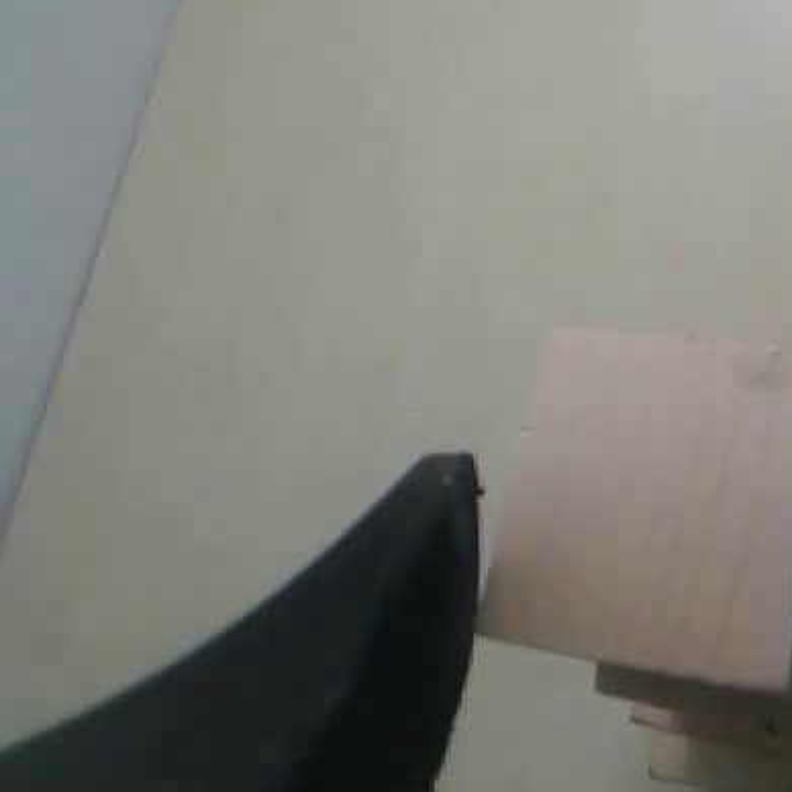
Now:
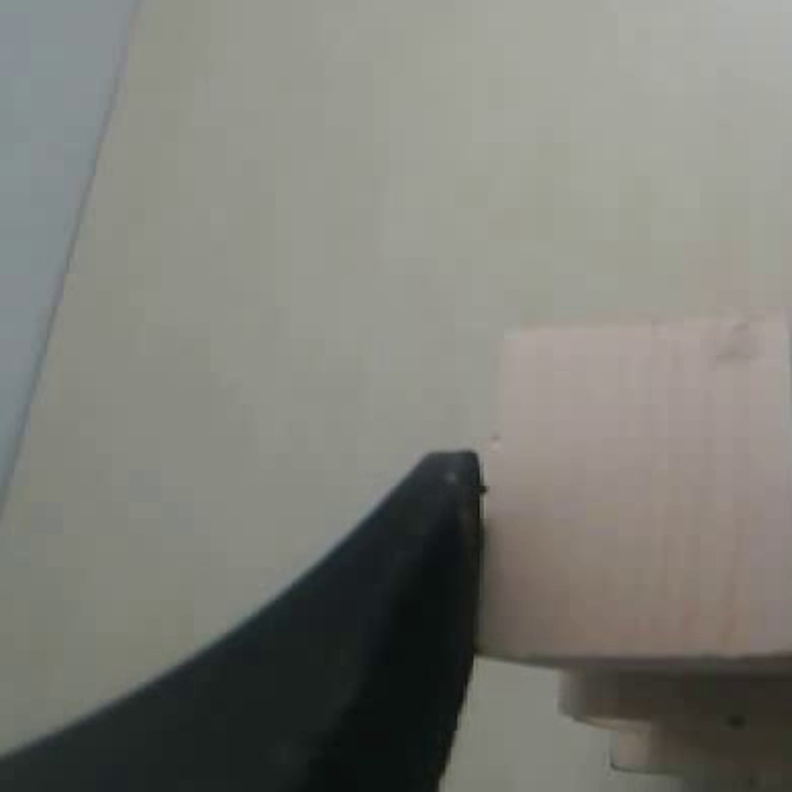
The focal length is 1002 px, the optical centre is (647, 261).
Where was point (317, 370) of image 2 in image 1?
[350, 357]
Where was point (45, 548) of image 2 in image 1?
[66, 521]
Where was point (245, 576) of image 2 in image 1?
[269, 561]
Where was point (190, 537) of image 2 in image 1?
[215, 519]
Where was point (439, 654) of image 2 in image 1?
on the gripper
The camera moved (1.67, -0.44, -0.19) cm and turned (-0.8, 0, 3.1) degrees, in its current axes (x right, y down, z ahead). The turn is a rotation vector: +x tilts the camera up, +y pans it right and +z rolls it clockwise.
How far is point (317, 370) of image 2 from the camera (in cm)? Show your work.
Same point in image 1: (350, 357)
Lens distortion: small
Without the rotation = (350, 357) rotated by (0.8, 0, -3.1) degrees = (356, 359)
Shift in x = 356 - 317 = 39 px
Pixels from centre = 356 - 647 = -291 px
Depth = (focal length × move right - pixels from centre × move ahead) / shift = (1002 × 1.67 - (-291) × (-0.19)) / 39 = (1673.34 - 55.29) / 39 = 1618.05 / 39 = 41.5 cm
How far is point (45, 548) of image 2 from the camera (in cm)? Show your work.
Same point in image 1: (66, 521)
Lens distortion: too large to triangulate
Depth ≈ 41.4 cm
